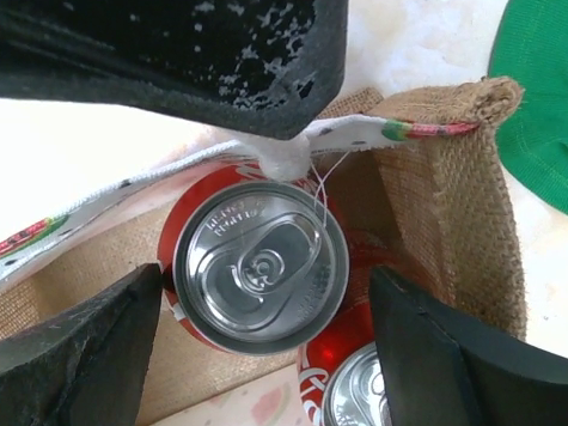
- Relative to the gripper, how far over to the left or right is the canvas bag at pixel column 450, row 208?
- Right 4.7 cm
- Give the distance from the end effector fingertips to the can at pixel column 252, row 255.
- 1.6 cm
